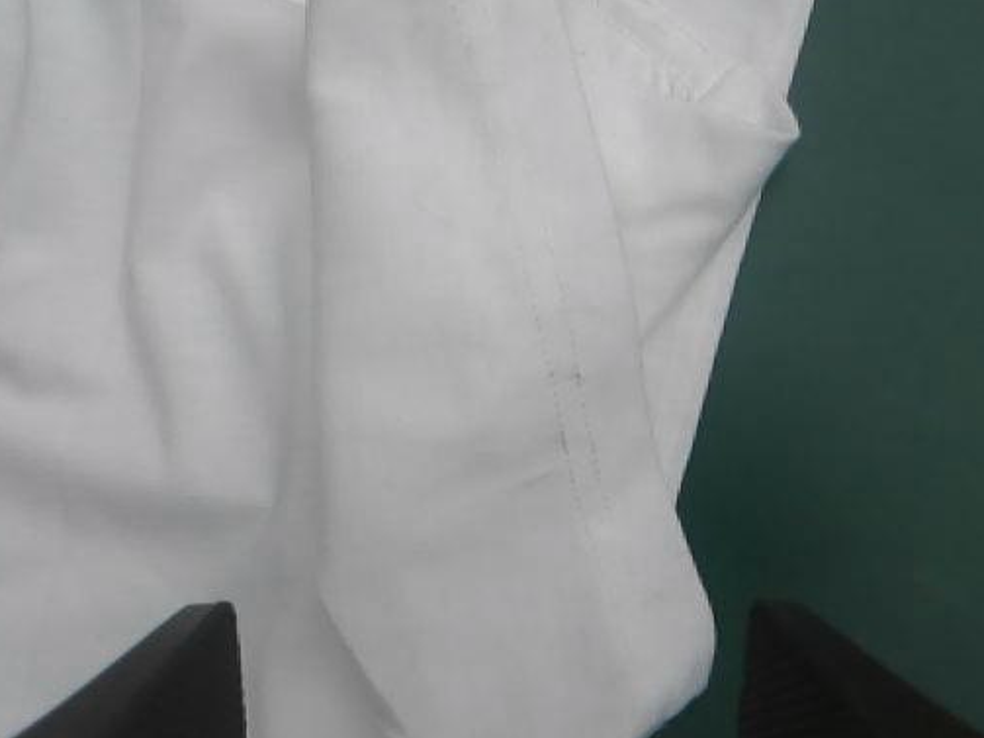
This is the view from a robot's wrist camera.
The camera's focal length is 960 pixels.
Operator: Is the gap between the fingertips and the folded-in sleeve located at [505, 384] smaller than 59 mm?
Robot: no
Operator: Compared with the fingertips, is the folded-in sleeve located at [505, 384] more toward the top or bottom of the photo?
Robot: top
